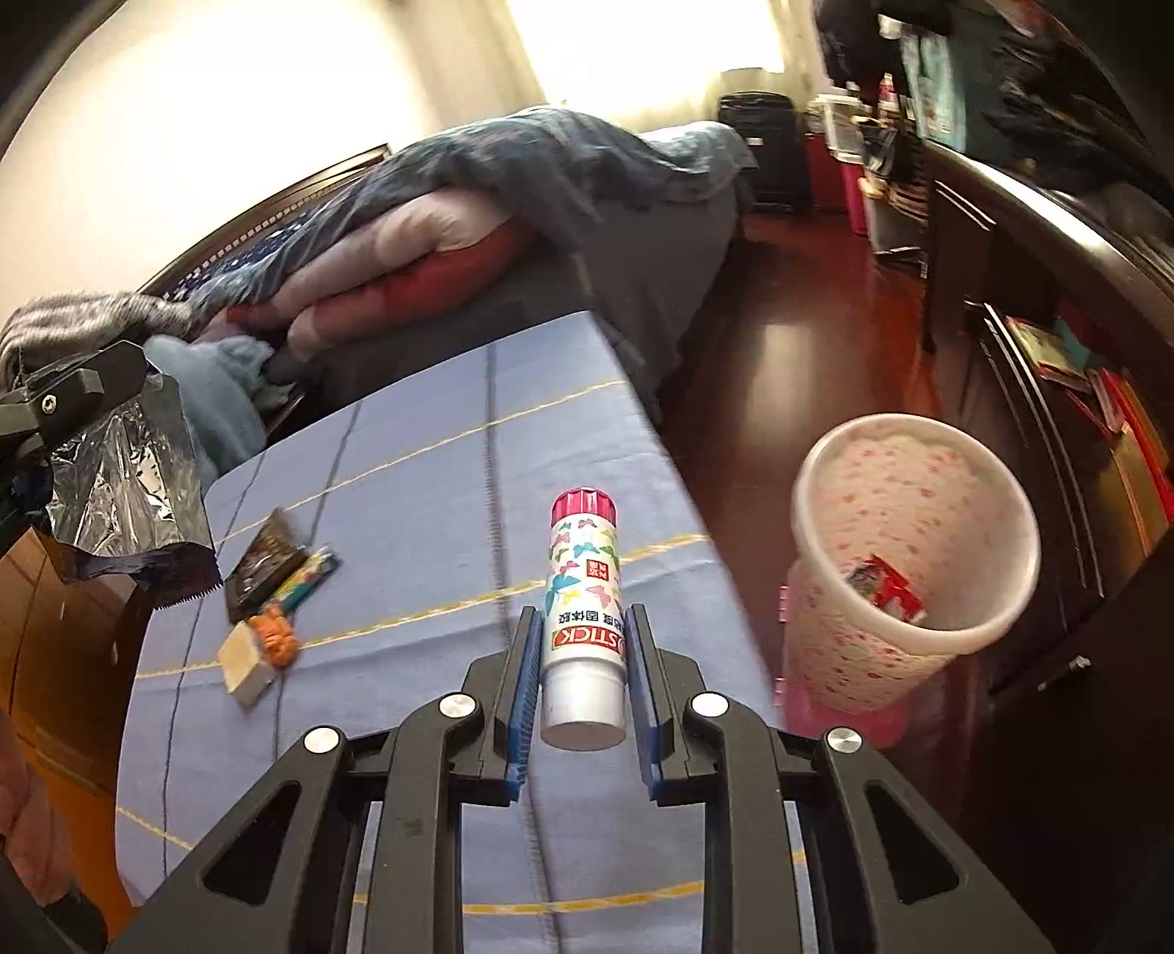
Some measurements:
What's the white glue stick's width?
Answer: Around 0.020 metres across.
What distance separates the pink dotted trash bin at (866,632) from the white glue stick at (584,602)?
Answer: My estimate is 0.233 metres.
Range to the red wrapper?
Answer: Depth: 0.415 metres.
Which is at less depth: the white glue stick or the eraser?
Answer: the white glue stick
